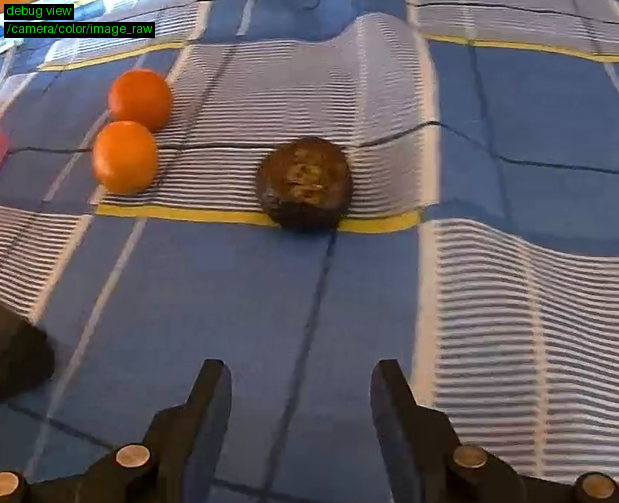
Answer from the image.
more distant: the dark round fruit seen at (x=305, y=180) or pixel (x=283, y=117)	pixel (x=283, y=117)
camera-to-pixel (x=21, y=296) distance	19 cm
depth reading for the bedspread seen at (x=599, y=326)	14 cm
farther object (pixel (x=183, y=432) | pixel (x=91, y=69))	pixel (x=91, y=69)
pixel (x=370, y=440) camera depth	13 cm
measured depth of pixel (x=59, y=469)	13 cm
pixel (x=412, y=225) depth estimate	17 cm
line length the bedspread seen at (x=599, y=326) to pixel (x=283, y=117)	18 cm
